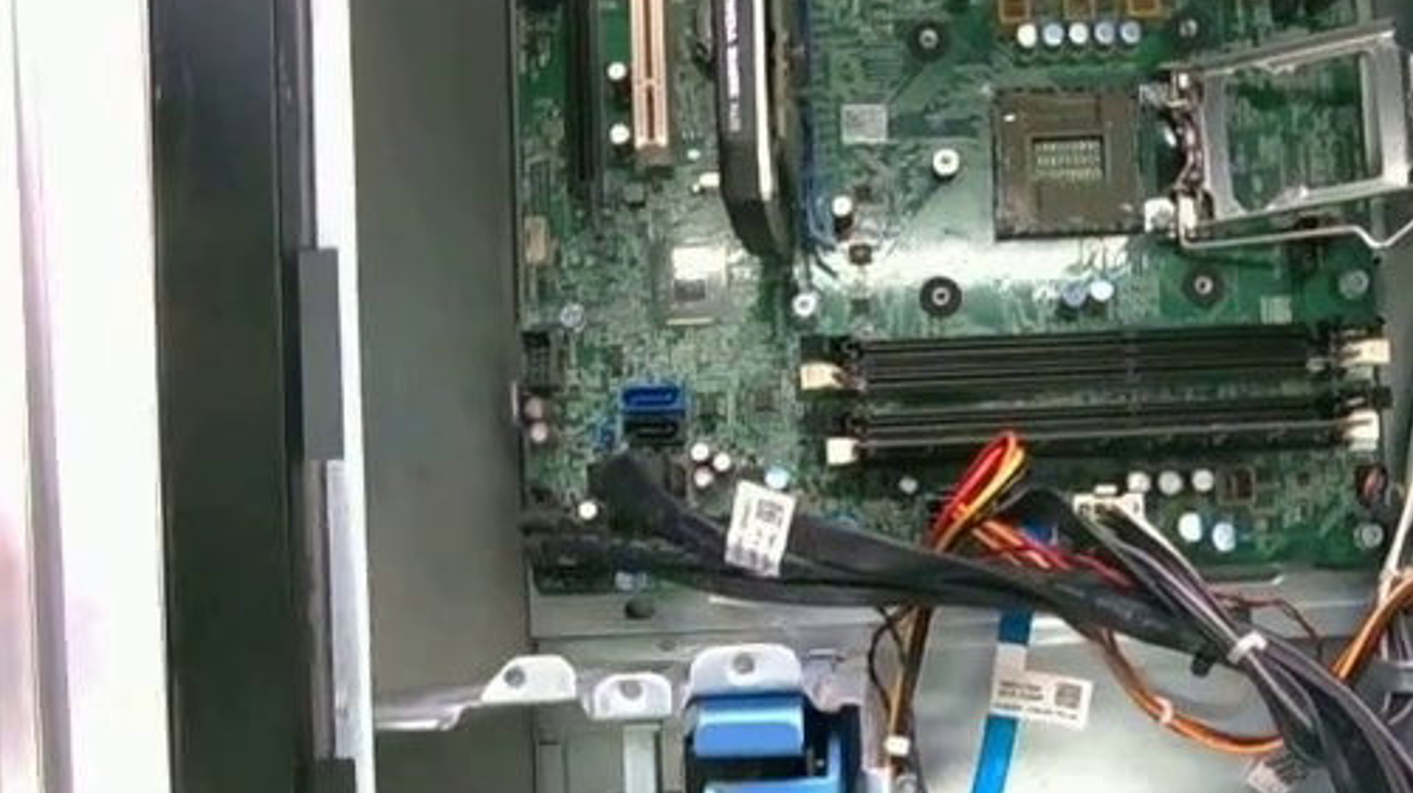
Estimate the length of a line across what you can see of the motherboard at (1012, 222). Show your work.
Actual size ≈ 22.5 cm
Edge pixels: (520, 222), (1315, 222)
Size in pixels = 1315 − 520 = 795 px
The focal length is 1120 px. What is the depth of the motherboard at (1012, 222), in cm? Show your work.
Distance from the camera = focal length × actual size ÷ size in pixels = 1120 × 22.5 ÷ 795 = 31.7 cm
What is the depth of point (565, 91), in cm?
31.9
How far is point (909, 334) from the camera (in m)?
0.32
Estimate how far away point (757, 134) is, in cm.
25.1
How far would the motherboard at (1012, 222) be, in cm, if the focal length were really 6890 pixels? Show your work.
Distance from the camera = focal length × actual size ÷ size in pixels = 6890 × 22.5 ÷ 795 = 195.0 cm
